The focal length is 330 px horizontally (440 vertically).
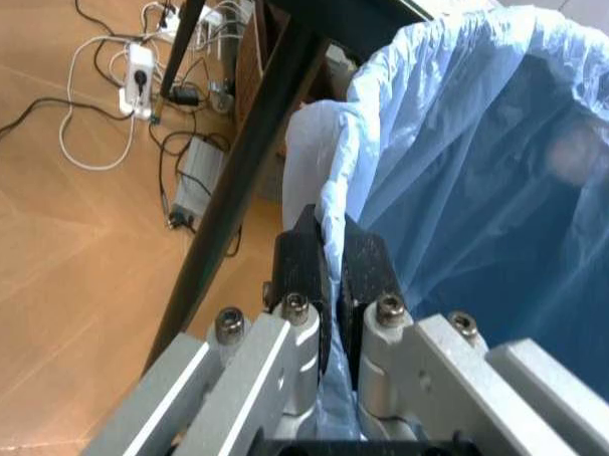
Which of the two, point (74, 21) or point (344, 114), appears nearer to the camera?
point (344, 114)

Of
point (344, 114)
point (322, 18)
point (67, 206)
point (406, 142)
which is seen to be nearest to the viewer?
point (344, 114)

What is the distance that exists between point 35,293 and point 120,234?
20.9cm

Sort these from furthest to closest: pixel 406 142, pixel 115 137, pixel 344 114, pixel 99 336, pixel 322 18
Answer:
pixel 115 137 > pixel 99 336 > pixel 322 18 > pixel 406 142 > pixel 344 114

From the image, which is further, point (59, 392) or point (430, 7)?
point (59, 392)

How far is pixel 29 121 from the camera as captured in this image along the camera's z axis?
85.4cm

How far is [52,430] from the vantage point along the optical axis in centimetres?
60.2

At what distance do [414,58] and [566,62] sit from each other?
3.56 inches

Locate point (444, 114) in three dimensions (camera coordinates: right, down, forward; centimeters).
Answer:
(8.1, -5.0, 19.0)

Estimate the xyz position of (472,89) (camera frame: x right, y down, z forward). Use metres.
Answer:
(0.094, -0.058, 0.183)

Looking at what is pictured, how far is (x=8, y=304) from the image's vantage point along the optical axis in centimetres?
65.2

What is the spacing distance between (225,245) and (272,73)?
185mm

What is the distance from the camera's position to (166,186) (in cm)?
99.3

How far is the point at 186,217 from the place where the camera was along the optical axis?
0.95m

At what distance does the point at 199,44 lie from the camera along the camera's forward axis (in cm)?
141.6

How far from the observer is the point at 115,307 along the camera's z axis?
0.76 metres

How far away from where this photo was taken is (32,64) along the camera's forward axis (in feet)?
3.09

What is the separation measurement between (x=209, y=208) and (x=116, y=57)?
1017 millimetres

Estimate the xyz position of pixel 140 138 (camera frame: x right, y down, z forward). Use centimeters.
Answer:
(-53.2, -21.8, 102.3)

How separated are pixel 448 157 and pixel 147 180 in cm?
94.9

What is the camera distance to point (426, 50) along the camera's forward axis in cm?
16.2
